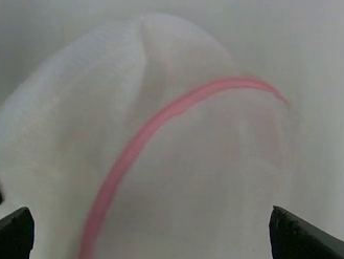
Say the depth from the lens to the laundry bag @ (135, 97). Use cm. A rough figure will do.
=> About 28 centimeters.
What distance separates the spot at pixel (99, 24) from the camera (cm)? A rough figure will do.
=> About 29 centimeters.
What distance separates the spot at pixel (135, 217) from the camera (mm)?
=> 272 millimeters, roughly.
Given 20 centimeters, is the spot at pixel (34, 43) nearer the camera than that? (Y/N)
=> N
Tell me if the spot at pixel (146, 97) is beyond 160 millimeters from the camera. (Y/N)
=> Y
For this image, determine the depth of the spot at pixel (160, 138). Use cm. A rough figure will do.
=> That's 28 centimeters.
